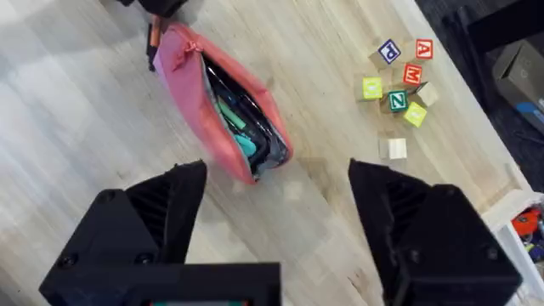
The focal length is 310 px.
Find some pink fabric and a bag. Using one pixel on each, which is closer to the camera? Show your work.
Pink fabric: pixel (178, 59), depth ≈ 36.5 cm
Bag: pixel (225, 103), depth ≈ 42.3 cm
Compare the depths: 36.5 < 42.3
Closer to the camera: pink fabric
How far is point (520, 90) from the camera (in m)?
1.45
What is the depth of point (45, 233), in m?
0.41
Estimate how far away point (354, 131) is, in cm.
49.2
